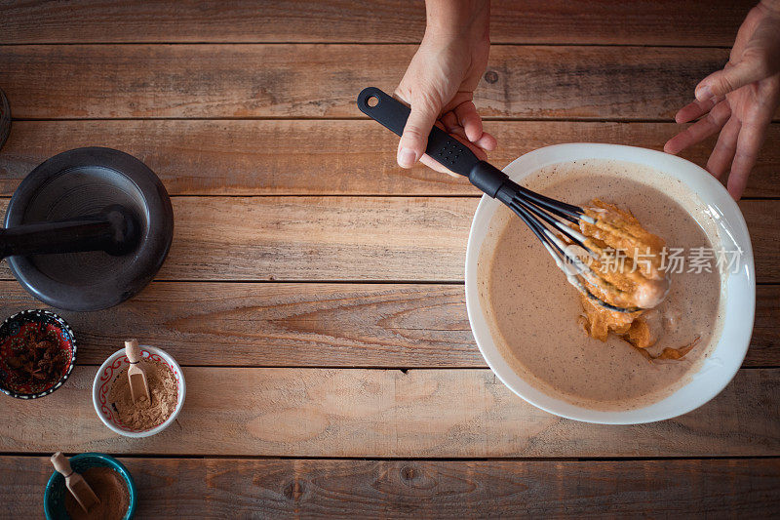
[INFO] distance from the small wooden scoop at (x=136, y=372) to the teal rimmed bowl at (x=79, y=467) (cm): 9.7
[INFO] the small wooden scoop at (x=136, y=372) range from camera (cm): 64.1
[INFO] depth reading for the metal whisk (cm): 58.5
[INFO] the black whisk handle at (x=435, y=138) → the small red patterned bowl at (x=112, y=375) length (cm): 36.0
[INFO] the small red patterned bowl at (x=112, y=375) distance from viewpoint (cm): 64.9
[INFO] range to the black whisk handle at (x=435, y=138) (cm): 61.8
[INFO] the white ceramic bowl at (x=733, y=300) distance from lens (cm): 64.0
